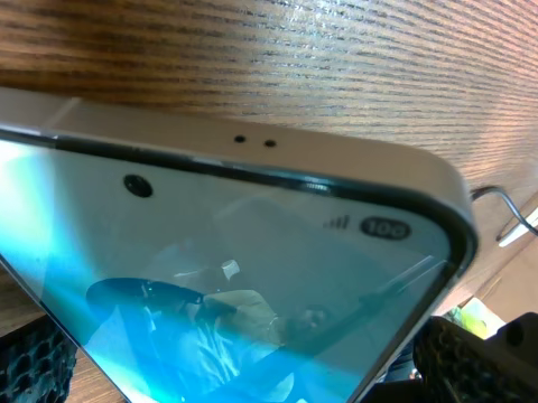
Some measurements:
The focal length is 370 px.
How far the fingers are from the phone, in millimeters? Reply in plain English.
Measured from the fingertips, the phone is 50 mm away.

